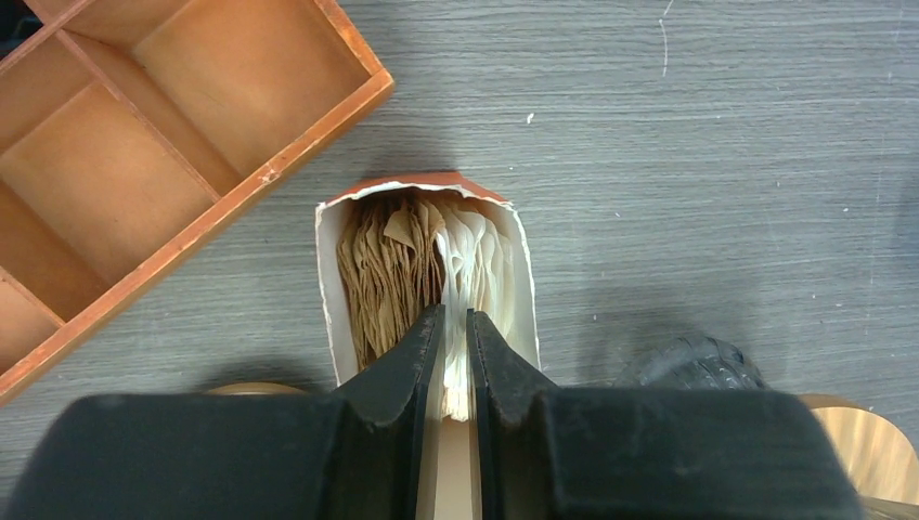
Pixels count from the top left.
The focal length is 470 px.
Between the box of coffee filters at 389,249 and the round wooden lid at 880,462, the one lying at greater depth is the round wooden lid.
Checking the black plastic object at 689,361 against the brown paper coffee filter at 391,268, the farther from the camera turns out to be the black plastic object.
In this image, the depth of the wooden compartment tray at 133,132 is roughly 222 mm.
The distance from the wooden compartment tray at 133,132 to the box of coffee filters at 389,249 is 160 mm.
